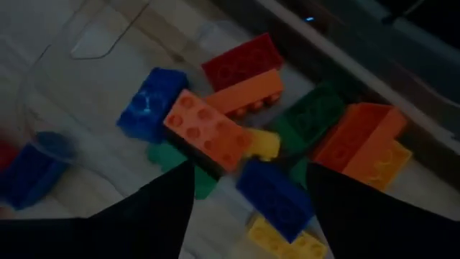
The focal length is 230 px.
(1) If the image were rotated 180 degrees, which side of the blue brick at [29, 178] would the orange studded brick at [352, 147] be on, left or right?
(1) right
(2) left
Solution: 2
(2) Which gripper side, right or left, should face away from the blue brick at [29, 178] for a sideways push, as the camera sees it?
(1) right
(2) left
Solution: 1
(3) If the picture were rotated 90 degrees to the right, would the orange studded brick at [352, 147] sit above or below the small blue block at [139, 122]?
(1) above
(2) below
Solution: 2
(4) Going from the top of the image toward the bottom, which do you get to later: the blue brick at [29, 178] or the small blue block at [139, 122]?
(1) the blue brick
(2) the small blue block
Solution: 1
